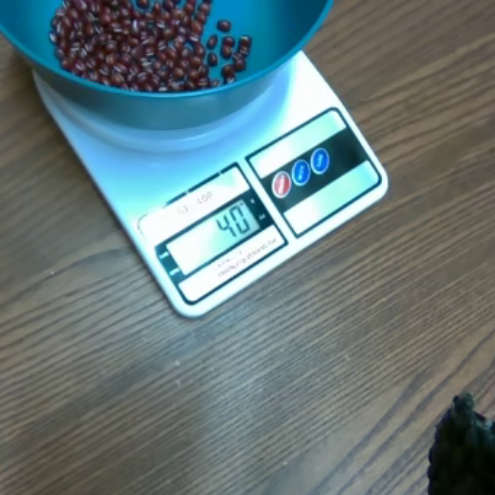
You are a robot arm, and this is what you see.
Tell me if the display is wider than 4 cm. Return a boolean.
false

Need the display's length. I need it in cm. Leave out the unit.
5.0

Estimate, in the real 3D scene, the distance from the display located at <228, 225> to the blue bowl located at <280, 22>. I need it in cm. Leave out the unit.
11.5

